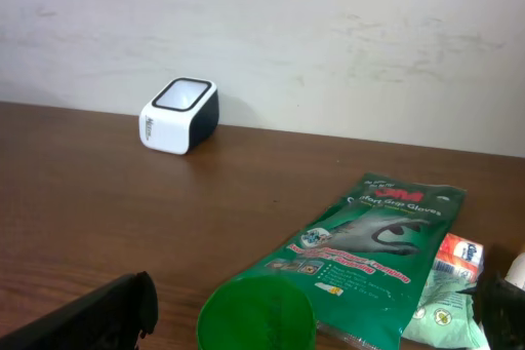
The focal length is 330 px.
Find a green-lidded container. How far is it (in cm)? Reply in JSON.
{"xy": [256, 317], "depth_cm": 18.8}
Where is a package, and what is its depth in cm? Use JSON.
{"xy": [357, 260], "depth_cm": 28.0}
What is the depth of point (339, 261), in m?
0.277
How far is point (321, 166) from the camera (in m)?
0.519
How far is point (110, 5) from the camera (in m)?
0.556
